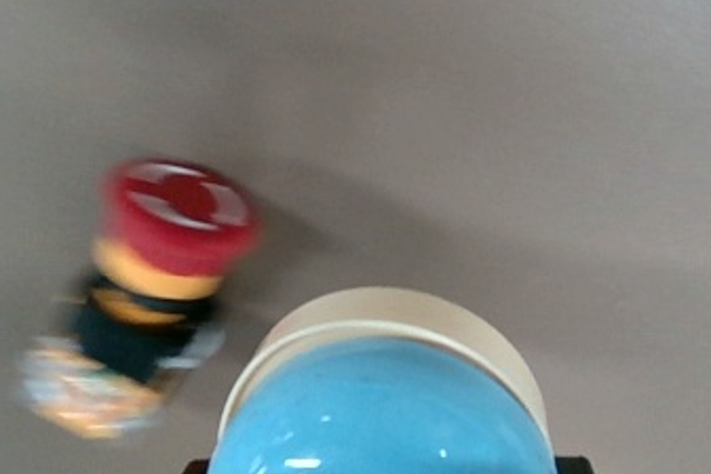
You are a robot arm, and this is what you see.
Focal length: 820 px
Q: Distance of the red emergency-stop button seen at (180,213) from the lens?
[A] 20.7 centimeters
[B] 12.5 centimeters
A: [A]
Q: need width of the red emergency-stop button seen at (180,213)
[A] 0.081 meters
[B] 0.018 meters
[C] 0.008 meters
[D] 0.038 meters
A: [D]
